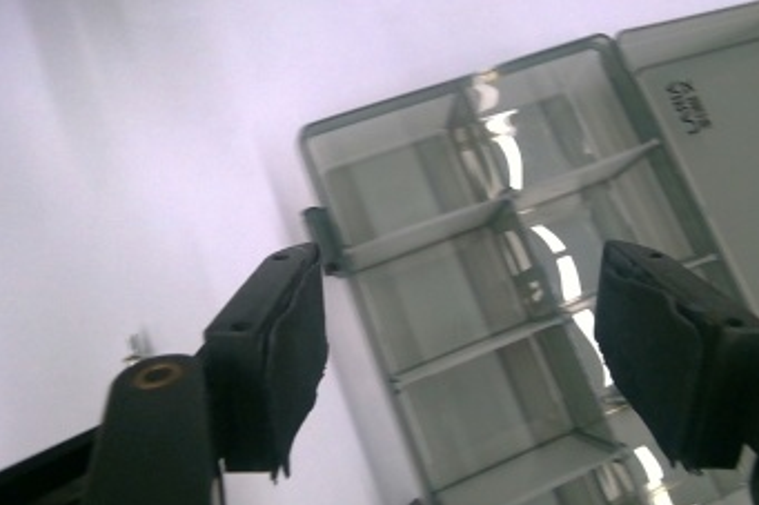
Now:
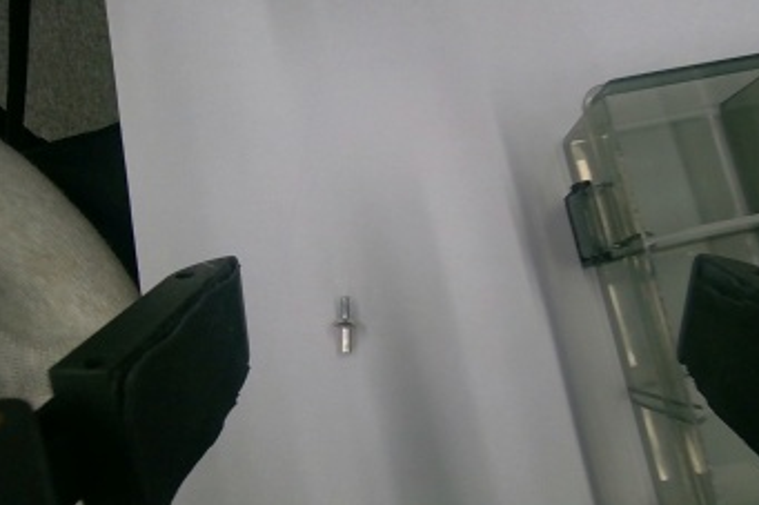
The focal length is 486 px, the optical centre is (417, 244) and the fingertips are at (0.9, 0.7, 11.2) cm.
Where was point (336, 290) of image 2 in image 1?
[126, 330]
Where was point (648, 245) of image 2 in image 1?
[353, 255]
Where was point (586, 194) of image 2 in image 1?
[312, 218]
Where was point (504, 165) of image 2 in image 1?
[267, 193]
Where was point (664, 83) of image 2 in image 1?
[362, 119]
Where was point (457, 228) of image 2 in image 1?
[230, 256]
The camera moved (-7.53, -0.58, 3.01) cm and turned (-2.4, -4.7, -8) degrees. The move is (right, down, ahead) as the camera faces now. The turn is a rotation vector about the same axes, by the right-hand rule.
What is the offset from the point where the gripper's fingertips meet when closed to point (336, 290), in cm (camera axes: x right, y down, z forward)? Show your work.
In image 1: (126, 330)
Lens distortion: small
Corrected for the turn = (126, 330) rotated by (2.4, 4.7, 8) degrees = (172, 269)
Disparity in x = 172 - 336 = -164 px
Pixels from centre = 172 - 417 = -245 px
Depth = (focal length × move right - pixels from centre × move ahead) / disparity = (486 × (-7.53) - (-245) × 3.01) / (-164) = (-3659.58 - (-737.45)) / (-164) = -2922.13 / (-164) = 17.8 cm
Right of the camera = (x - centre x) × depth / focal length = (336 - 417) × 17.8 / 486 = -3.0 cm
Down from the camera = (y - centre y) × depth / focal length = (290 - 244) × 17.8 / 486 = 1.7 cm
Offset = (right, down, depth) - fingertips = (-3.0, 1.7, 17.8) - (0.9, 0.7, 11.2) = (-3.9, 1.0, 6.6) cm
Would the fingertips close on that exact spot? no
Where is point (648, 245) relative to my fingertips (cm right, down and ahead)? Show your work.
In image 1: (353, 255)
Lens distortion: small
Corrected for the turn = (353, 255) rotated by (2.4, 4.7, 8) degrees = (394, 229)
Disparity in x = 394 - 648 = -254 px
Pixels from centre = 394 - 417 = -23 px
Depth = (focal length × move right - pixels from centre × move ahead) / disparity = (486 × (-7.53) - (-23) × 3.01) / (-254) = (-3659.58 - (-69.23)) / (-254) = -3590.35 / (-254) = 14.1 cm
Right of the camera = (x - centre x) × depth / focal length = (648 - 417) × 14.1 / 486 = 6.7 cm
Down from the camera = (y - centre y) × depth / focal length = (245 - 244) × 14.1 / 486 = 0.0 cm
Offset = (right, down, depth) - fingertips = (6.7, 0.0, 14.1) - (0.9, 0.7, 11.2) = (5.8, -0.7, 2.9) cm
Would the fingertips close on that exact spot? no
